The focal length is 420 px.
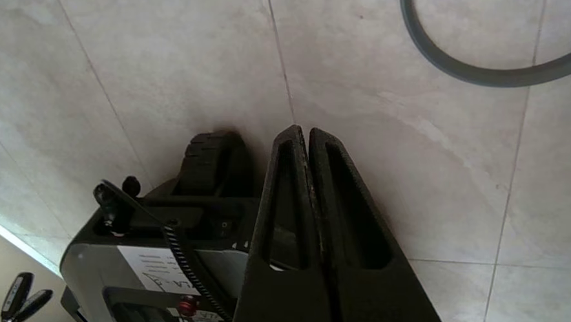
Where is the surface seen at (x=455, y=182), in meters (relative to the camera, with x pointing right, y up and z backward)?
(0.251, -0.033, -0.628)

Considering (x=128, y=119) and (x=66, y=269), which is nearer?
(x=66, y=269)

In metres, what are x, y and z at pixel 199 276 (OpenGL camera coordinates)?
(-0.094, -0.125, -0.448)

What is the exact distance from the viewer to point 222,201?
50.1cm

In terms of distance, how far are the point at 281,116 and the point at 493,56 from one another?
286 millimetres

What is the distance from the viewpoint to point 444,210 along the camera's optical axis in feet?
2.195

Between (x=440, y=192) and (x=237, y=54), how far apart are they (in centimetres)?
36.8

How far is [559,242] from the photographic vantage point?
65.9 centimetres

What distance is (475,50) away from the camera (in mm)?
495

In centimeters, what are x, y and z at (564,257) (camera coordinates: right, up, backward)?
(44.4, -15.4, -67.4)

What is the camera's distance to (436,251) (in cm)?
73.3

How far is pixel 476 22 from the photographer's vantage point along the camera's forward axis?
0.474m

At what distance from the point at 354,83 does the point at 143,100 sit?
33.3 cm

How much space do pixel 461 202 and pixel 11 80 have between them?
76.7 cm

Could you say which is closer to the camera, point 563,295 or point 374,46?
point 374,46

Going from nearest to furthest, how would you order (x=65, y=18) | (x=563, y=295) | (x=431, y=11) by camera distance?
(x=431, y=11), (x=65, y=18), (x=563, y=295)

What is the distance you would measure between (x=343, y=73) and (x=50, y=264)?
38.17 inches

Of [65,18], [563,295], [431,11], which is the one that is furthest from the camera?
[563,295]

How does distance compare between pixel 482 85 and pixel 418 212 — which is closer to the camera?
pixel 482 85

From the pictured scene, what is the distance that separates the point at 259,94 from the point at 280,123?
5.5 centimetres

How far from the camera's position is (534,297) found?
0.752 m

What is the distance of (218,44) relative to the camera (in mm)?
564

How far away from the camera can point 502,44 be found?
483 mm
